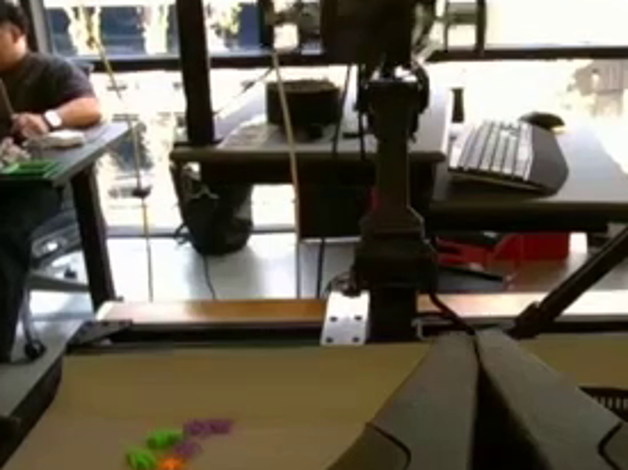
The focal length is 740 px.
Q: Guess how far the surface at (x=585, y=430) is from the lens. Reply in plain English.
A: Along the camera's viewing axis, the surface at (x=585, y=430) is 0.070 m out.
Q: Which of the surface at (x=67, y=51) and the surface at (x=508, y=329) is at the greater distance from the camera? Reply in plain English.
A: From the camera's viewpoint, the farther of the surface at (x=67, y=51) and the surface at (x=508, y=329) is the surface at (x=67, y=51).
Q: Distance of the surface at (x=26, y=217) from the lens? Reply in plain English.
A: The surface at (x=26, y=217) appears at a camera distance of 2.238 m.
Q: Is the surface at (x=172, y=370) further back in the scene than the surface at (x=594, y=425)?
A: yes
